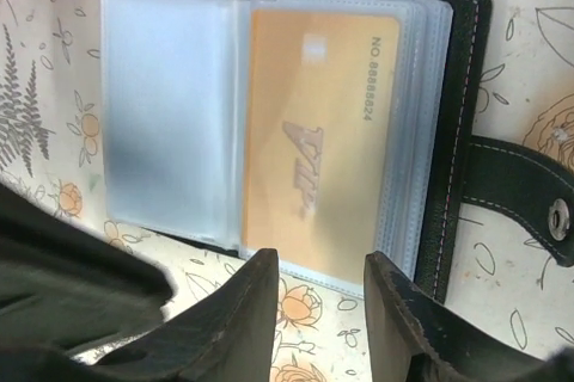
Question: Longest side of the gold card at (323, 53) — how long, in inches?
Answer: 3.4

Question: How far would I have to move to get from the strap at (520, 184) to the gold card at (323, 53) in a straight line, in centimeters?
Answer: 7.3

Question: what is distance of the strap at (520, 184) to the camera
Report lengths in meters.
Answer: 0.153

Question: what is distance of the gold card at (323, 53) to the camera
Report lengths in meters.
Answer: 0.163

